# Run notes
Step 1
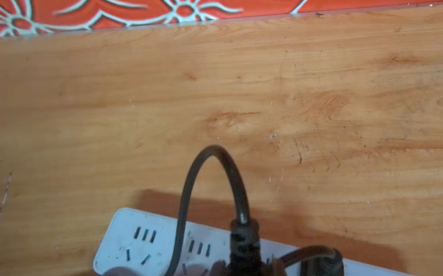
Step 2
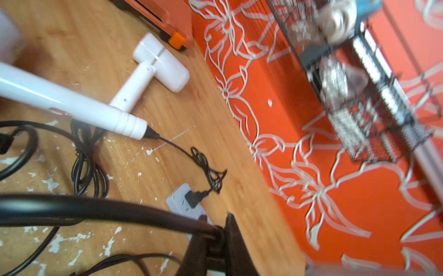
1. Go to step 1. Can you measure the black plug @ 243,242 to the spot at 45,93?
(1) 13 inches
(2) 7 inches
(1)
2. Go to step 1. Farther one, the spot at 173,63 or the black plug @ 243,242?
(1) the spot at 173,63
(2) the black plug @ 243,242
(1)
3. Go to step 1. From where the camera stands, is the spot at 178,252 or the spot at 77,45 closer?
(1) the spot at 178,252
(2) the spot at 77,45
(1)
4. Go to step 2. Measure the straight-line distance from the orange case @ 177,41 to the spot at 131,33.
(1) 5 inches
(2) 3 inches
(1)
